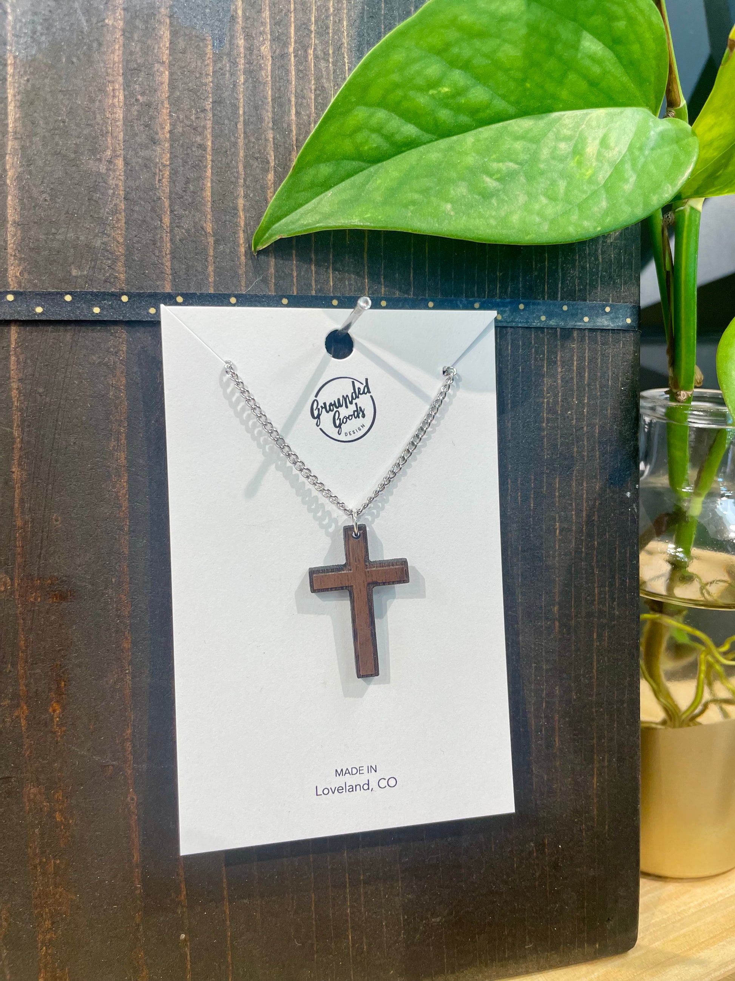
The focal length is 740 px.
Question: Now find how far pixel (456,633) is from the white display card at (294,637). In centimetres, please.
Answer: around 4.0 centimetres

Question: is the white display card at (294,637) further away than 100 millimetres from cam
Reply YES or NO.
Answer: YES

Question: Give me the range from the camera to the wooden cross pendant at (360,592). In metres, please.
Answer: around 0.174 metres

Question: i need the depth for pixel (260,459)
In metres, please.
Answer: around 0.175 metres

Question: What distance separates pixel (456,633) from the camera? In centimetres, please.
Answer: around 18.3 centimetres

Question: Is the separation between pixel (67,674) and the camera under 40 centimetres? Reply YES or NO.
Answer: YES

